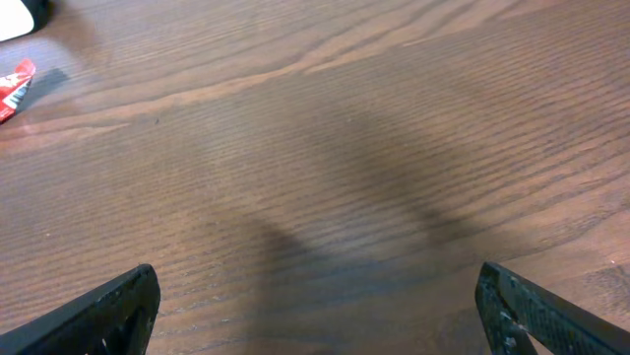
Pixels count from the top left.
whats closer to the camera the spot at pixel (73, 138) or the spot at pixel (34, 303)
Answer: the spot at pixel (34, 303)
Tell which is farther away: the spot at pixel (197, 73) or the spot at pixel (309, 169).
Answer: the spot at pixel (197, 73)
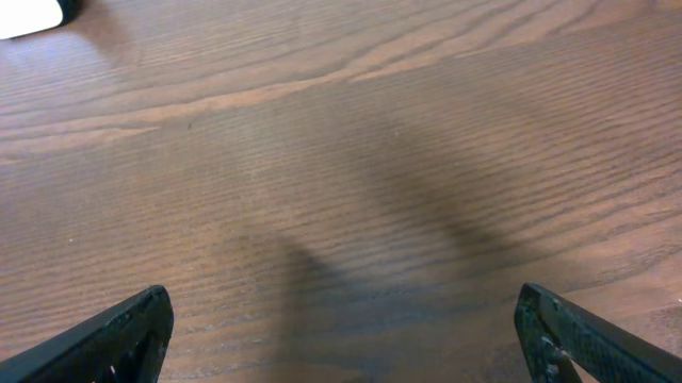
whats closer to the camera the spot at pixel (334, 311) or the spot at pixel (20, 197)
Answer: the spot at pixel (334, 311)
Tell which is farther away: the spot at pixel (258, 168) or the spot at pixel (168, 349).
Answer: the spot at pixel (258, 168)
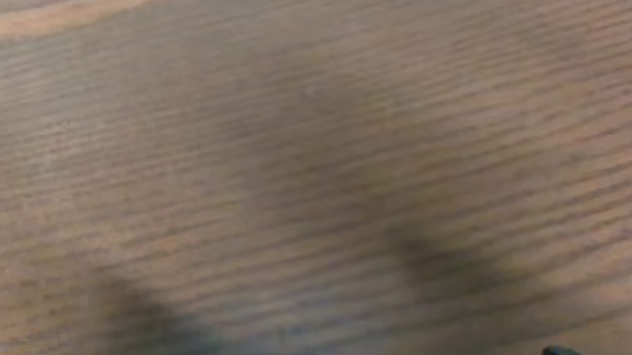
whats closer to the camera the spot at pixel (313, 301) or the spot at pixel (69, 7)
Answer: the spot at pixel (313, 301)
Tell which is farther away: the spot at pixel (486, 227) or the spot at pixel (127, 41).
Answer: the spot at pixel (127, 41)
